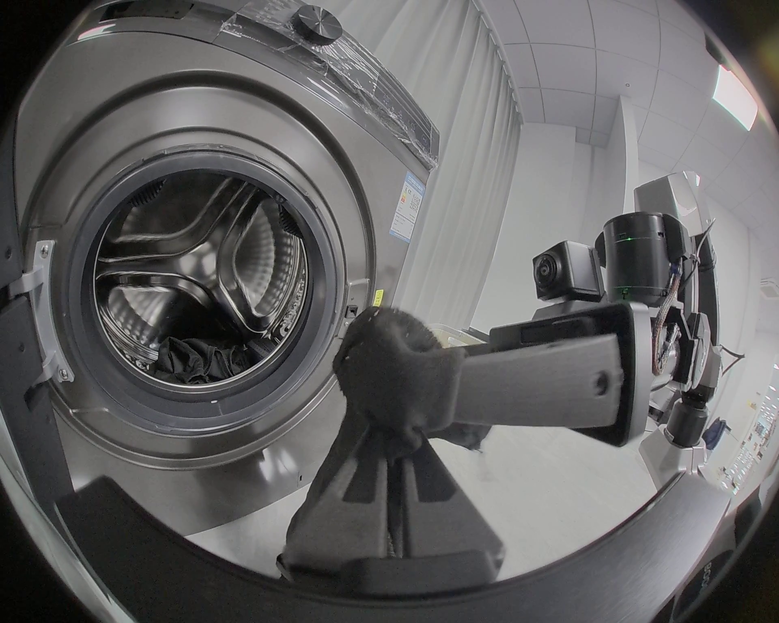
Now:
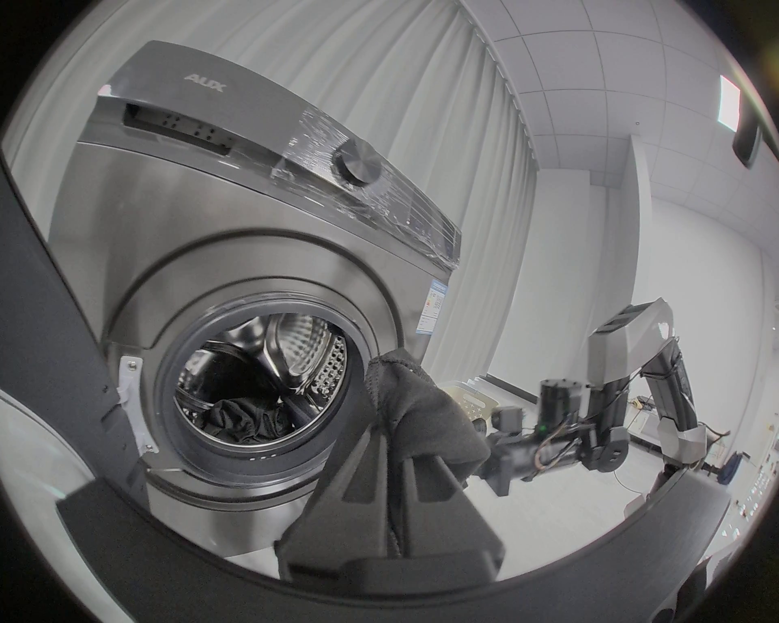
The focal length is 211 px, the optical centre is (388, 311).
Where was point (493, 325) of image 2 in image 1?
[475, 277]
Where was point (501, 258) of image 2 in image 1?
[482, 207]
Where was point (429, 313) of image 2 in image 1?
[404, 213]
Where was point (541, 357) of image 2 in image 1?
[523, 311]
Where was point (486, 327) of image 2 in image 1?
[467, 279]
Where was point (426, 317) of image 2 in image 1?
[401, 217]
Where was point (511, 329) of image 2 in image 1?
[492, 283]
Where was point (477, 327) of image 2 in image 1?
[459, 278]
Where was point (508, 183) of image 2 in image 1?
[490, 131]
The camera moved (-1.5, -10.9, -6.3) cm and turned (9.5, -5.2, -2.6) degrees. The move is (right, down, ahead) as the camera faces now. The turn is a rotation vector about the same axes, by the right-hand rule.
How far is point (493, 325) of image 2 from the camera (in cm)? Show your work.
Same point in image 1: (475, 277)
Lens distortion: small
With the camera's turn undone = (475, 277) rotated by (-9.5, 5.2, 2.6) degrees = (498, 316)
Parallax in y = 316 - 325 = -9 px, too small to triangulate
Estimated depth ≈ 205.1 cm
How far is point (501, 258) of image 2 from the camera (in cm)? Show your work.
Same point in image 1: (482, 207)
Lens distortion: too large to triangulate
Estimated depth ≈ 173.0 cm
